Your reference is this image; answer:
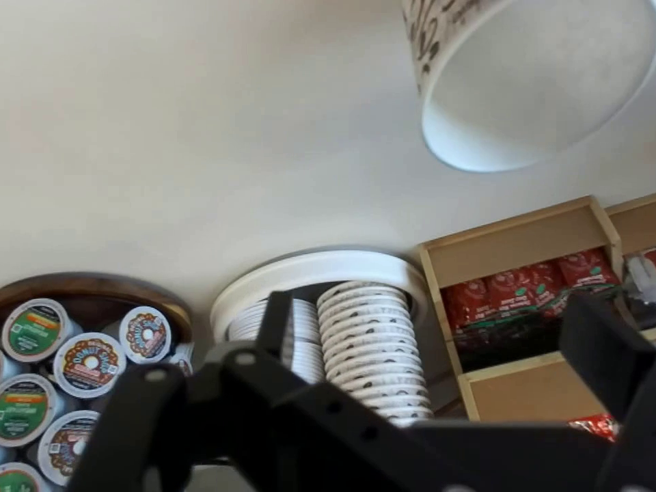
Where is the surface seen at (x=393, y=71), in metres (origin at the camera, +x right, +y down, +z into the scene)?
(0.037, -0.100, 0.288)

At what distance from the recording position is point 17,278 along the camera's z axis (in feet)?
1.325

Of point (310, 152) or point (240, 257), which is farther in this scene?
point (240, 257)

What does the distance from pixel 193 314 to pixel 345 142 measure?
262 mm

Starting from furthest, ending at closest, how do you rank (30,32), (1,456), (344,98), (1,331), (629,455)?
(1,331)
(1,456)
(344,98)
(30,32)
(629,455)

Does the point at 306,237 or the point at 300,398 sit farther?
the point at 306,237

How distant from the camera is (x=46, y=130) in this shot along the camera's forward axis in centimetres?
28.6

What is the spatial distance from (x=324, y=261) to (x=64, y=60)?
0.800ft

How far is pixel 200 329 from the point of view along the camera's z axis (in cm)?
53.3

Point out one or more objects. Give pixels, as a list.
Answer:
- cup (544, 82)

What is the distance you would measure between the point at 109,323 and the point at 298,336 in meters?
0.154

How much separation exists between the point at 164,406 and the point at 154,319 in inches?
14.26

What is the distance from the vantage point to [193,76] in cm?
27.1

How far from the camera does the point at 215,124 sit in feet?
0.988

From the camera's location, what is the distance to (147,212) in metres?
0.360

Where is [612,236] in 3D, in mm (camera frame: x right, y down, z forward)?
(233, -8, 411)

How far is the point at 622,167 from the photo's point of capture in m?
0.405

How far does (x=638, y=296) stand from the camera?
16.60 inches
